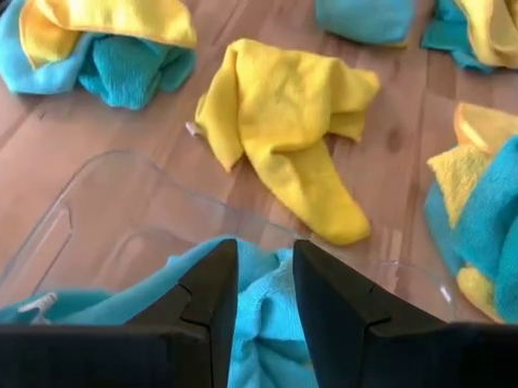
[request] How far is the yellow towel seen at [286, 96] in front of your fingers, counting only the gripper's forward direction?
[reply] Approx. 28.1 cm
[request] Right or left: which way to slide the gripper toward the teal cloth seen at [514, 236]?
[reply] Right
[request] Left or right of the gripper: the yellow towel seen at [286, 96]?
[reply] Right
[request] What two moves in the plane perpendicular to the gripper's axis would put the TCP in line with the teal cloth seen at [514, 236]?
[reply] 22.4 cm right and 7.6 cm down
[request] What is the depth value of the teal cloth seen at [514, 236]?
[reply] Approx. 29.4 cm
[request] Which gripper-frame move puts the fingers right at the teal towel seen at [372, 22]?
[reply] 16.3 cm right, 11.6 cm up and 40.2 cm forward
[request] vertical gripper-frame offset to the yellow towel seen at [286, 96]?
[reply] 3.0 cm up
